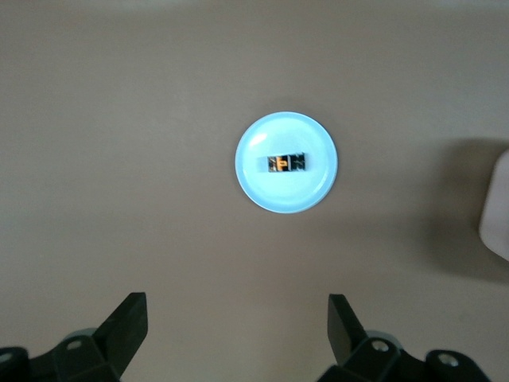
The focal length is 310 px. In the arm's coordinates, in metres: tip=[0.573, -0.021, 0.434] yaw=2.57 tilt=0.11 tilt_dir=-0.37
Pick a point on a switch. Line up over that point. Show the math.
Switch: pixel (285, 162)
Where the gripper would land: (276, 201)
Offset right in the image ≈ 0.018 m
Offset up in the image ≈ 0.074 m
Image right, in the arm's axes = (cos(yaw), sin(yaw)) = (cos(2.57), sin(2.57)) = (-0.841, 0.541)
Image up, in the arm's axes = (-sin(yaw), cos(yaw)) = (-0.541, -0.841)
Move = offset right × image right + offset up × image up = 0.018 × (-0.841, 0.541) + 0.074 × (-0.541, -0.841) = (-0.055, -0.052) m
New position = tip + move = (0.573, -0.021) + (-0.055, -0.052) = (0.518, -0.073) m
Distance to move = √((-0.055)² + (-0.052)²) = 0.076 m
Lined up to begin with (within 0.02 m)? 0.076 ≥ 0.02, so no
